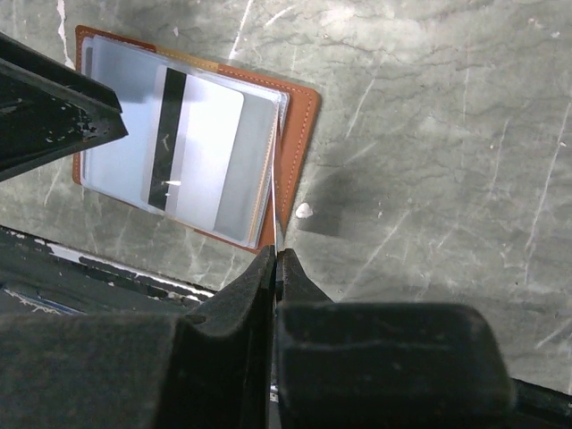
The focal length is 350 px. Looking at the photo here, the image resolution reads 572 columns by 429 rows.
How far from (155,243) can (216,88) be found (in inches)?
4.83

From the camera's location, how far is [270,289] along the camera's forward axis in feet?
0.325

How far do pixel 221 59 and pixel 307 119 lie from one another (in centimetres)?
6.0

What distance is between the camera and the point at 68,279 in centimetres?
29.3

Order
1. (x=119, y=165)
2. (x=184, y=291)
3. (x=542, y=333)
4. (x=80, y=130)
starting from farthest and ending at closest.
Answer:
1. (x=184, y=291)
2. (x=119, y=165)
3. (x=542, y=333)
4. (x=80, y=130)

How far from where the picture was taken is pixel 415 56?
0.165 metres

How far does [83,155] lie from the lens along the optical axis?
24.0 centimetres

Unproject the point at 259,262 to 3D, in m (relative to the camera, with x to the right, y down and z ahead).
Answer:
(-0.012, 0.018, 0.124)

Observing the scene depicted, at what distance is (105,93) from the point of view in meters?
0.173

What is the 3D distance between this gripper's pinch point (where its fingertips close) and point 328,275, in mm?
74

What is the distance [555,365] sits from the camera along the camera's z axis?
18.8 cm

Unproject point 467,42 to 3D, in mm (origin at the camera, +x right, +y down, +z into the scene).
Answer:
(79, -76, 156)

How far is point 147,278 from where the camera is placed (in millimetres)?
264

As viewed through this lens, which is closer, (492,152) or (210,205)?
(492,152)

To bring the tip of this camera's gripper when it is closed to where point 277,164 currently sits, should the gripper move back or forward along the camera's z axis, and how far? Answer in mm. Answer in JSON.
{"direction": "forward", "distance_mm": 44}

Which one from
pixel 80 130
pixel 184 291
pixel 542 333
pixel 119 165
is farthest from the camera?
pixel 184 291

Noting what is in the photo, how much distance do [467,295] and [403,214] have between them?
58 mm

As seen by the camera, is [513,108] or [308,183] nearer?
[513,108]

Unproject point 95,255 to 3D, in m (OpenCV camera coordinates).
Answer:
(-0.156, 0.034, 0.276)

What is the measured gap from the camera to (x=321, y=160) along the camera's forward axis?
194mm

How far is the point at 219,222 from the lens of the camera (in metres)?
0.212

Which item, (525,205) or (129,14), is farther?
(129,14)

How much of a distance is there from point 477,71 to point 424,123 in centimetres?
3.1

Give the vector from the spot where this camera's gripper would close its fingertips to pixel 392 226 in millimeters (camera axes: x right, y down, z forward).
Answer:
(58, -9, 44)

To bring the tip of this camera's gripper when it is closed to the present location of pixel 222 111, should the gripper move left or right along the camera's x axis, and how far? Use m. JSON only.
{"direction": "left", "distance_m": 0.036}

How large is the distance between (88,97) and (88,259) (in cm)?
16.3

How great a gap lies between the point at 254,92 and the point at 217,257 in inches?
4.40
